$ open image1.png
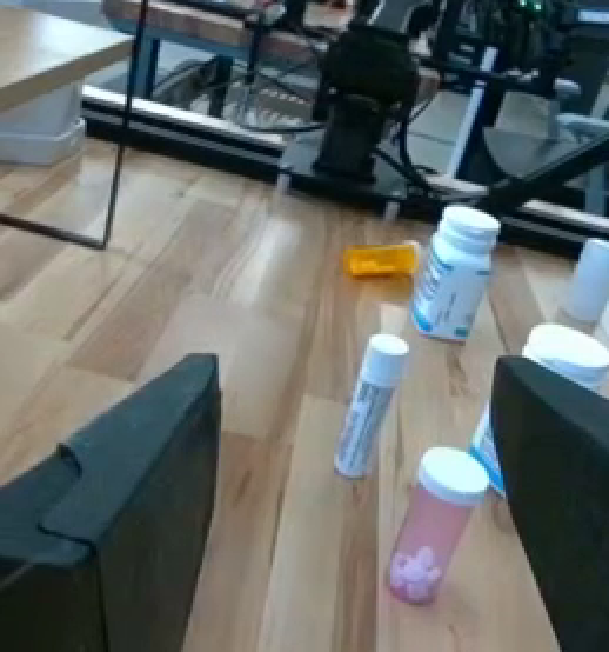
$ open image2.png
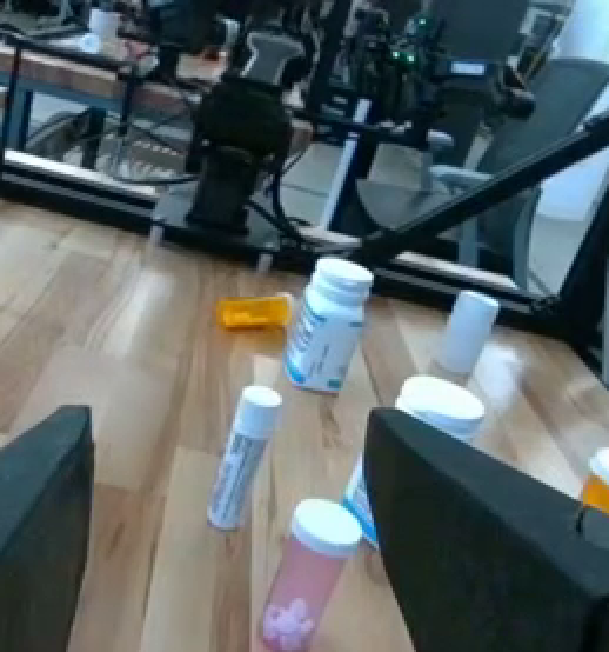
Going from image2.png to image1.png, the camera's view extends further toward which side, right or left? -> left
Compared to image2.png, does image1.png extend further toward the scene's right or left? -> left
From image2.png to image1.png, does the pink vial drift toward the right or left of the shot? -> right
